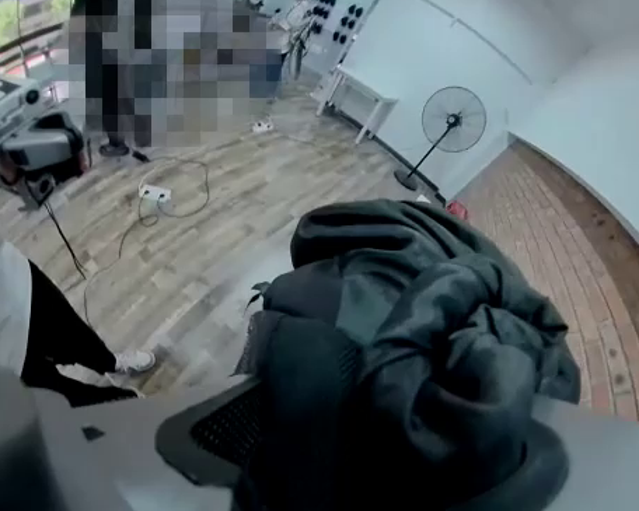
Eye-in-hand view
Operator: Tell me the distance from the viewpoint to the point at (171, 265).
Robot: Approx. 115.6 cm.
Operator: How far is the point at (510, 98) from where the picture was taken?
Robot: Approx. 157.4 cm.
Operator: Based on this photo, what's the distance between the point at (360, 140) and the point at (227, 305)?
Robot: Approx. 268.6 cm.
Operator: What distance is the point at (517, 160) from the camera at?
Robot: Approx. 141.8 cm.
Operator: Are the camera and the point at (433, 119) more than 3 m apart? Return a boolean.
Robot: False
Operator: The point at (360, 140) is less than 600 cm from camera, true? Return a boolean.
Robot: True
